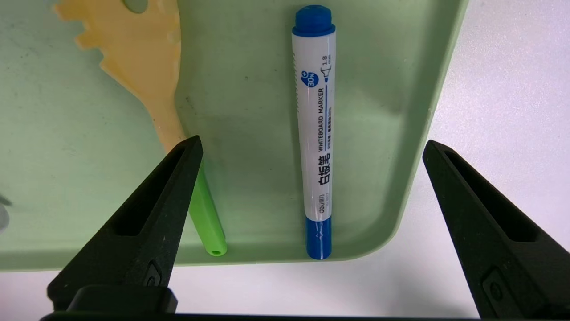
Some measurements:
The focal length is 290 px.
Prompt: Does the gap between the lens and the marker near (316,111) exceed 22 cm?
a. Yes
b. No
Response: b

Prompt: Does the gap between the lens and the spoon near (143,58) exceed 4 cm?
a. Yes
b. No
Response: a

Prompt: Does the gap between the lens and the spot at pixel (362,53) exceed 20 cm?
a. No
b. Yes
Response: a

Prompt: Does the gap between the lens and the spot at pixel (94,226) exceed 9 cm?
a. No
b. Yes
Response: b

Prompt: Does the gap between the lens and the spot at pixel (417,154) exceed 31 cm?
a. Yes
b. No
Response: b

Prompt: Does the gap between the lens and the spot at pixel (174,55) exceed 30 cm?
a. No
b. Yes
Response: a

